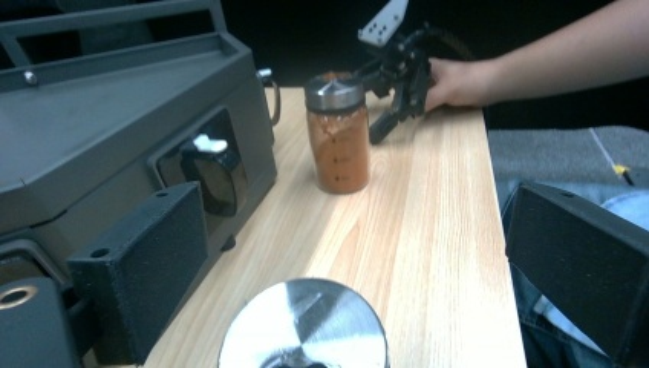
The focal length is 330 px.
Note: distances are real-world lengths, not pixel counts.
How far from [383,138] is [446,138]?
54 mm

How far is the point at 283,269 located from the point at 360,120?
10.3 centimetres

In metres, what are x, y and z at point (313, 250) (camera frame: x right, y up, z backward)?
(-0.007, -0.039, -0.195)

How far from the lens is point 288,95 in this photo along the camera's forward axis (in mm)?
407

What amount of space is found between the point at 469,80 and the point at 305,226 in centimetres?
19.4

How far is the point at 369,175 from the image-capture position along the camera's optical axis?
242 millimetres

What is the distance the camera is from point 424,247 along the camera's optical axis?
0.186 meters

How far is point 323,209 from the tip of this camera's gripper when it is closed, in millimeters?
112

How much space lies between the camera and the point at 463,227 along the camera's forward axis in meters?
0.195

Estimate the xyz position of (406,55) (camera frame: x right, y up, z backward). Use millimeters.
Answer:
(64, 100, -258)

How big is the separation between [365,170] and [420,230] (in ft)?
0.191

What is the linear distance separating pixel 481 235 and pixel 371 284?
7.1 centimetres

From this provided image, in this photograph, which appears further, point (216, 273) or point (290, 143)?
point (290, 143)

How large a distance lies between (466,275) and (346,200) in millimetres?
91

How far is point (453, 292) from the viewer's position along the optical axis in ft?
0.526

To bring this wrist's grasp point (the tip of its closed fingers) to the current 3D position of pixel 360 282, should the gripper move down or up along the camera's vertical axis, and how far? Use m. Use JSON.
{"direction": "down", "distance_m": 0.044}

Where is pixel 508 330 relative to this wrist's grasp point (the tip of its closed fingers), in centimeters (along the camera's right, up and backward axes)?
(6.9, -5.5, -2.8)

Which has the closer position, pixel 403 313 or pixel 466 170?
pixel 403 313

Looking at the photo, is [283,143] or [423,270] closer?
[423,270]

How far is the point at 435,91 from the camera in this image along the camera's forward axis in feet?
0.944

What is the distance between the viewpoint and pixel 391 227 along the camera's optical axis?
20.2 centimetres

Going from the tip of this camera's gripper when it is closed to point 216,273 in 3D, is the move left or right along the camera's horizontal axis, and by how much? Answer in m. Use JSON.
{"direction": "left", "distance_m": 0.071}

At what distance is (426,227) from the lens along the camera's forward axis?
198mm

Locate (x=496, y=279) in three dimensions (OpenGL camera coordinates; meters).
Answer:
(0.085, -0.047, -0.163)

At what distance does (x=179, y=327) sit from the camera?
0.534ft
